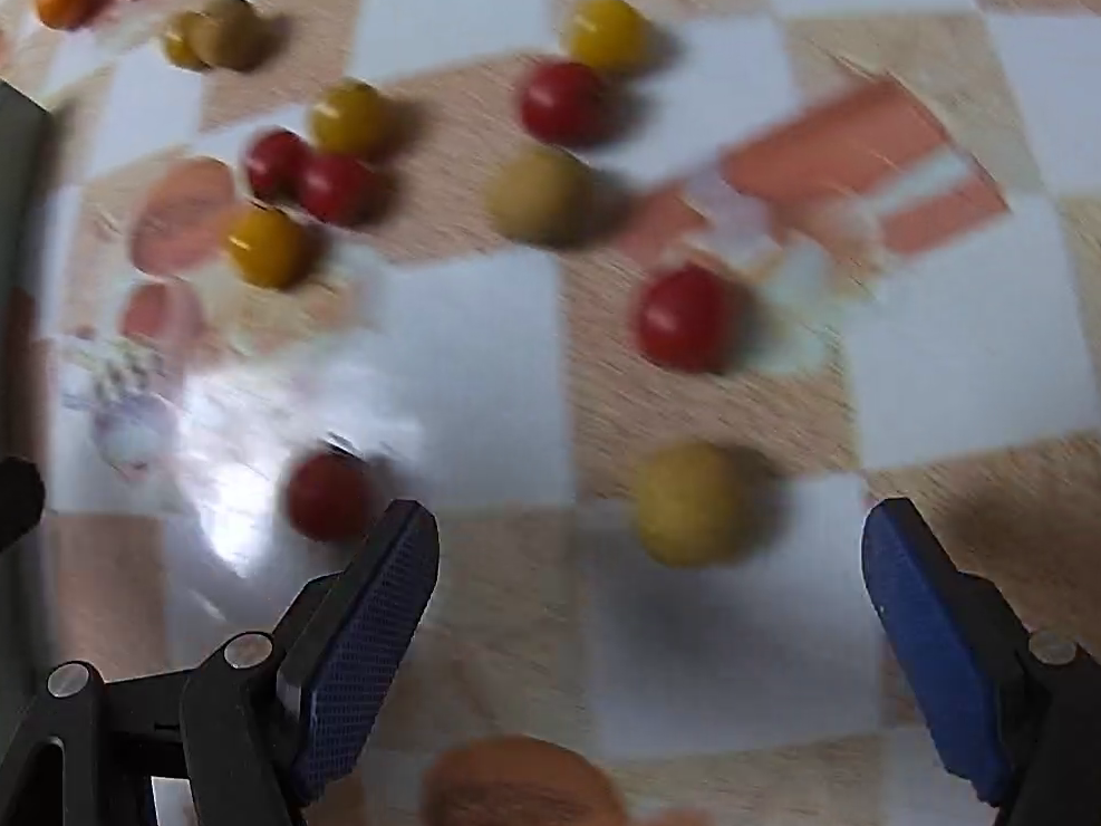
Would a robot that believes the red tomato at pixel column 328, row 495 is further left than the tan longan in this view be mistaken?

No

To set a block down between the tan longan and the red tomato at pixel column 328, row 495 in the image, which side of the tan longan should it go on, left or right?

Left

